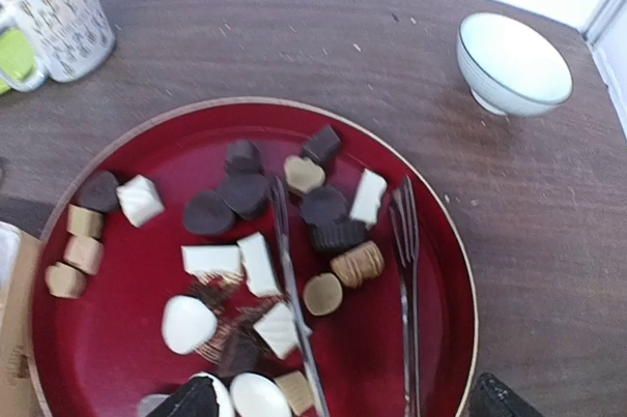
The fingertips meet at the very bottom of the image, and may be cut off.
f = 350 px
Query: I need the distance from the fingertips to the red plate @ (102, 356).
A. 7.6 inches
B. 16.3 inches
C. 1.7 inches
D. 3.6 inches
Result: A
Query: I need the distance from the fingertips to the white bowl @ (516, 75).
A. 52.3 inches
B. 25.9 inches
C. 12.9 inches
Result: C
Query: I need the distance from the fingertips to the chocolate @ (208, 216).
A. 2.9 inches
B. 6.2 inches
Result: B
